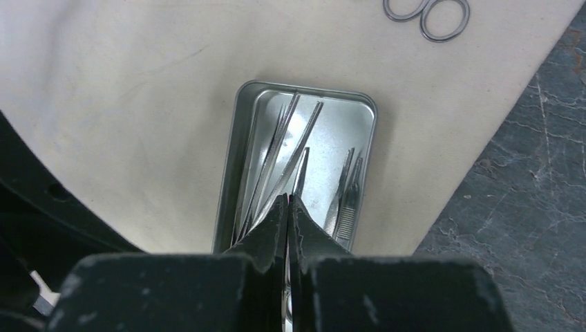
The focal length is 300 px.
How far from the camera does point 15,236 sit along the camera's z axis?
0.13 meters

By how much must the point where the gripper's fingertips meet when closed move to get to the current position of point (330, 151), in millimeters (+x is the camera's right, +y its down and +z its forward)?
(28, -27, 52)

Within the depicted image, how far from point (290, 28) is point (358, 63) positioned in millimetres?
53

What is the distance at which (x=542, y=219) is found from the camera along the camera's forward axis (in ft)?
0.57

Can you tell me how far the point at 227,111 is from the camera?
21.9 centimetres

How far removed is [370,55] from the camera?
0.19 m

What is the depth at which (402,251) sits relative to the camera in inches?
7.52

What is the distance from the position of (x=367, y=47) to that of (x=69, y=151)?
0.26 metres

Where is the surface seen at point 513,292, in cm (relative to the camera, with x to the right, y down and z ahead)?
(13.5, 7.6, 18.0)

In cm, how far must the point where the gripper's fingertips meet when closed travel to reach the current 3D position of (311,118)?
7.5

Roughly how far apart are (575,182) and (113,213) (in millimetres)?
325

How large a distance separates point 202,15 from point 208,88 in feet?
0.18

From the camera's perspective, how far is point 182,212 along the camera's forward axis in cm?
23.6

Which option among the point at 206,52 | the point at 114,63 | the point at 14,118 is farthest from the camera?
the point at 14,118

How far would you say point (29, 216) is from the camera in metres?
0.12

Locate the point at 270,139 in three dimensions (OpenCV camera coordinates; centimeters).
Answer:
(-1.5, -2.0, 21.2)

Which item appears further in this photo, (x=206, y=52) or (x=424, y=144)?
(x=206, y=52)

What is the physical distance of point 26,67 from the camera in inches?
10.55

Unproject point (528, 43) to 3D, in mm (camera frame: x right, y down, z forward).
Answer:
(133, -69, 166)

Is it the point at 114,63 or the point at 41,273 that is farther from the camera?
the point at 114,63

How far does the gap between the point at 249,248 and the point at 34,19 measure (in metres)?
0.32

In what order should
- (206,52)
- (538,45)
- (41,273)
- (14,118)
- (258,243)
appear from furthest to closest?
1. (14,118)
2. (206,52)
3. (538,45)
4. (41,273)
5. (258,243)

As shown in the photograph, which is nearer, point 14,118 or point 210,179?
point 210,179

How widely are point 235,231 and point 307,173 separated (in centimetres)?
7.1

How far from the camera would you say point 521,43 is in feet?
0.55

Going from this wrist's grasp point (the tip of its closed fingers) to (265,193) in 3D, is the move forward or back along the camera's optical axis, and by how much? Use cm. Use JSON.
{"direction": "forward", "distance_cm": 6.6}

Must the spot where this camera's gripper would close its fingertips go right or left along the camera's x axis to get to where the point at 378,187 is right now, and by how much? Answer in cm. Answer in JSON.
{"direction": "right", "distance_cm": 5.8}
